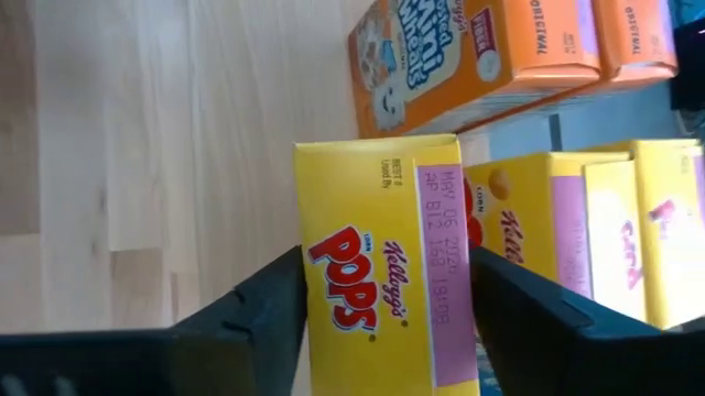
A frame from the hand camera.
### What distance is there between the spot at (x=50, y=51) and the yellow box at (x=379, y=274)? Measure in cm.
35.2

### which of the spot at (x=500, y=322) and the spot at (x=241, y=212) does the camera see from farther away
spot at (x=241, y=212)

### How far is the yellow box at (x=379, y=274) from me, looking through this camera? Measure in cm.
8.6

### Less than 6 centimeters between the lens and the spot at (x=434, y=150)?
No

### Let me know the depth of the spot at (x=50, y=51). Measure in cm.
28.5

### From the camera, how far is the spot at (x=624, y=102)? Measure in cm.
185.6

